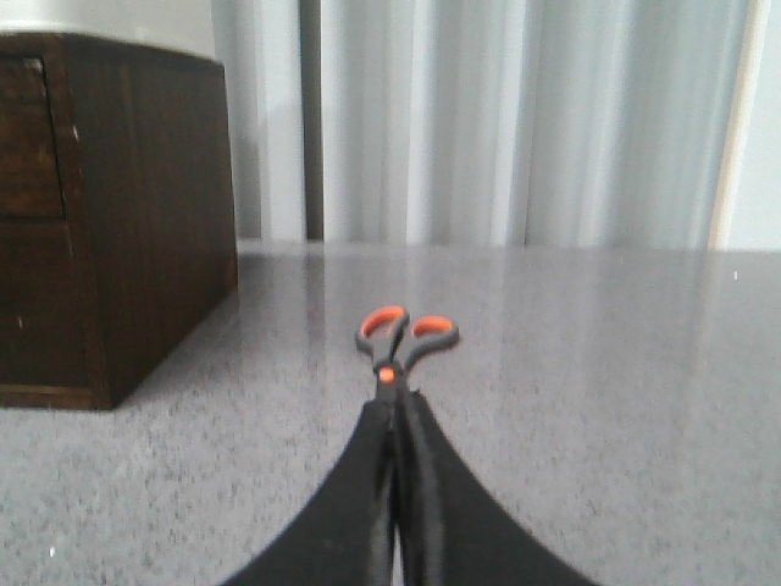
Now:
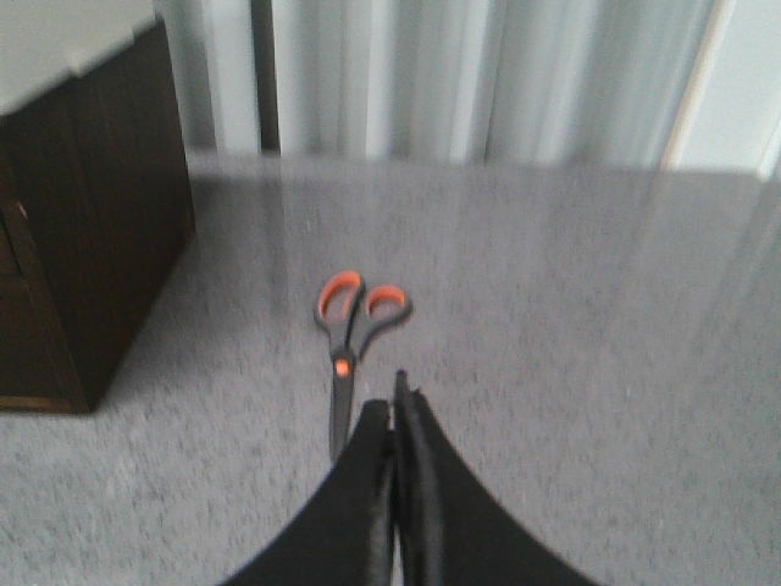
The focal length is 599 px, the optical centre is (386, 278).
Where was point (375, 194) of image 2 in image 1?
[417, 265]
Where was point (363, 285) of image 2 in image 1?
[407, 316]
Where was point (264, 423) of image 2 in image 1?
[299, 420]
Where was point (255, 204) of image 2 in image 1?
[297, 271]
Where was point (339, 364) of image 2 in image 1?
[384, 371]
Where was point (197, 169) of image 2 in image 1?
[243, 250]
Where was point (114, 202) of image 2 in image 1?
[162, 199]
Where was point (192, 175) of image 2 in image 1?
[239, 251]
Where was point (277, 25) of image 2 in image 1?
[325, 121]
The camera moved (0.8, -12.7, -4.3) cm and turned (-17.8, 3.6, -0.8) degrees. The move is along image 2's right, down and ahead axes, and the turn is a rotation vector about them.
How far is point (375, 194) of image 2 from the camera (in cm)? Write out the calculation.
Match in image 1: (417, 265)
Lens distortion: small
Corrected for the turn = (417, 265) rotated by (17.8, -3.6, 0.8) degrees = (381, 72)
Disparity in y = 72 − 194 = -122 px
Pixels from centre = 72 − 278 = -206 px
Depth = (focal length × move down − pixels from centre × move ahead) ÷ disparity = (599 × (-12.7) − (-206) × (-4.3)) ÷ (-122) = (-7607.3 − 885.8) ÷ (-122) = -8493.1 ÷ (-122) = 69.6 cm
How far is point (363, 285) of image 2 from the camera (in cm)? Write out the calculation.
Match in image 1: (407, 316)
Lens distortion: small
Corrected for the turn = (407, 316) rotated by (17.8, -3.6, 0.8) degrees = (370, 127)
Disparity in y = 127 − 285 = -158 px
Pixels from centre = 127 − 278 = -151 px
Depth = (focal length × move down − pixels from centre × move ahead) ÷ disparity = (599 × (-12.7) − (-151) × (-4.3)) ÷ (-158) = (-7607.3 − 649.3) ÷ (-158) = -8256.6 ÷ (-158) = 52.3 cm
